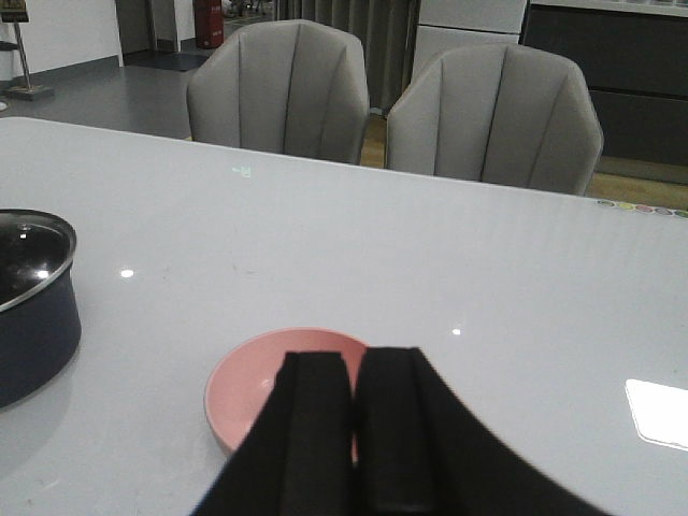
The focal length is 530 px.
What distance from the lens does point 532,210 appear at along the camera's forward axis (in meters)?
0.802

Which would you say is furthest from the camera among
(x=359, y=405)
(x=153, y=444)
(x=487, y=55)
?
(x=487, y=55)

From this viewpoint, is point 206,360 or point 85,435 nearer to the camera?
point 85,435

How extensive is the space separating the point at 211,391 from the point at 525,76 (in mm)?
1130

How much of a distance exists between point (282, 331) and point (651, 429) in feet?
1.011

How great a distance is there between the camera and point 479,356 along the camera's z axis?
0.498 metres

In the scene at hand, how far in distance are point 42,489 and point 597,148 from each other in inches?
44.40

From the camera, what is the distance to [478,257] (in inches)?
26.19

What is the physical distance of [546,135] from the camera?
1214 millimetres

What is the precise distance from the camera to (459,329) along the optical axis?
0.532m

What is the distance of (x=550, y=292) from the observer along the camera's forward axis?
60.2cm

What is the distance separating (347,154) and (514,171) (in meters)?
0.403

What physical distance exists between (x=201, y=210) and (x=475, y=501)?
710mm

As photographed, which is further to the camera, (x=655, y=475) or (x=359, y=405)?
(x=655, y=475)

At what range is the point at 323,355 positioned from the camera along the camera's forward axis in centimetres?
10.3

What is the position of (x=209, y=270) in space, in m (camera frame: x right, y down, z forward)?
(-0.149, 0.028, 0.599)

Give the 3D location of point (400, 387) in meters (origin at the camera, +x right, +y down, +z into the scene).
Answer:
(0.011, 0.026, 0.096)

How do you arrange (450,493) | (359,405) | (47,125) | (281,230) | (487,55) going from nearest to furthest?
(450,493) < (359,405) < (281,230) < (47,125) < (487,55)

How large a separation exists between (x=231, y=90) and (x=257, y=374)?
113.6 centimetres

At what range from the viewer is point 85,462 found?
1.215ft

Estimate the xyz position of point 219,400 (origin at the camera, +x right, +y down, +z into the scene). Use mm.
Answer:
(-83, 107, 366)

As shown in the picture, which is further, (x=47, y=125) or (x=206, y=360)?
(x=47, y=125)

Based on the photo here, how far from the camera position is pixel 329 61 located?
1352 millimetres
